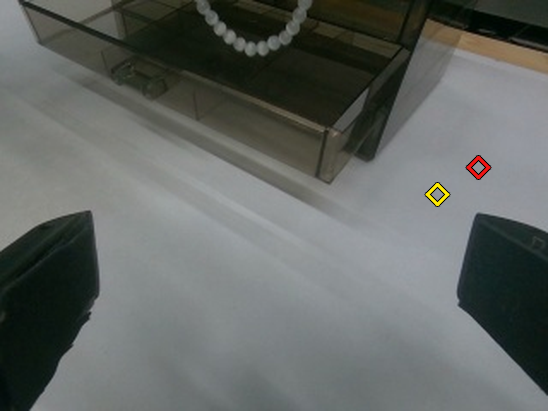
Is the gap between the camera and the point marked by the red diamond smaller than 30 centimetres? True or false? True.
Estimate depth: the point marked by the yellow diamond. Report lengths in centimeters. 22.2 centimetres.
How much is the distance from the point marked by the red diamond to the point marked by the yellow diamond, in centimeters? 4.1 centimetres.
